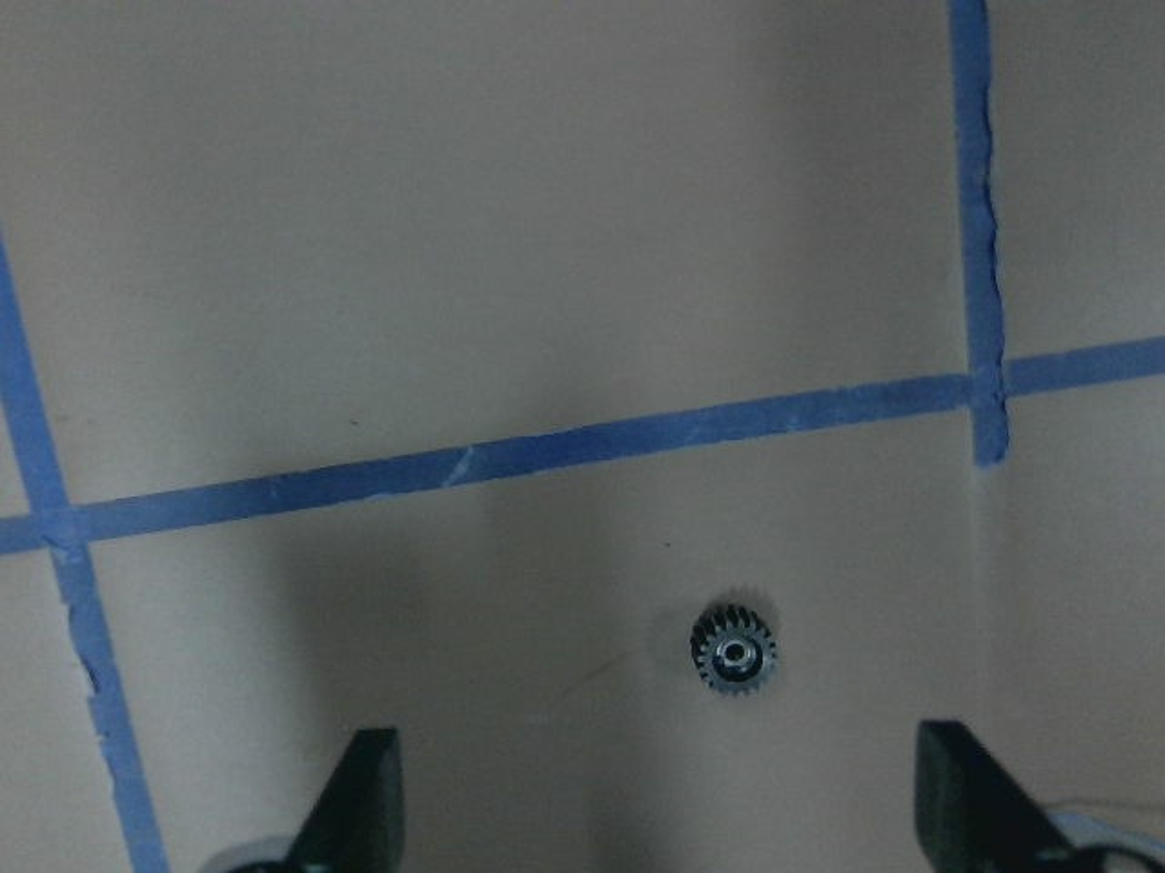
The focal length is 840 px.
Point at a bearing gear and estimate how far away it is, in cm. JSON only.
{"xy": [734, 646], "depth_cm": 22.9}
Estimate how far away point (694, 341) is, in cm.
21.6
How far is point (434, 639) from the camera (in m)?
0.227
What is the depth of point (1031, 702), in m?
0.238
